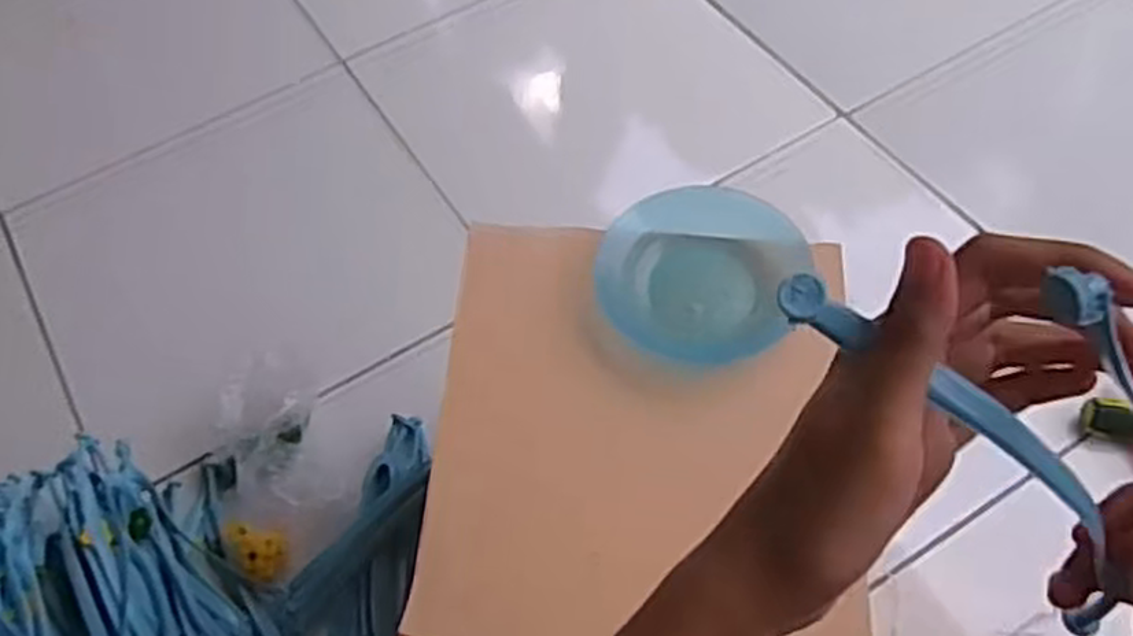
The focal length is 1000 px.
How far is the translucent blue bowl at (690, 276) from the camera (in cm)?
63.1
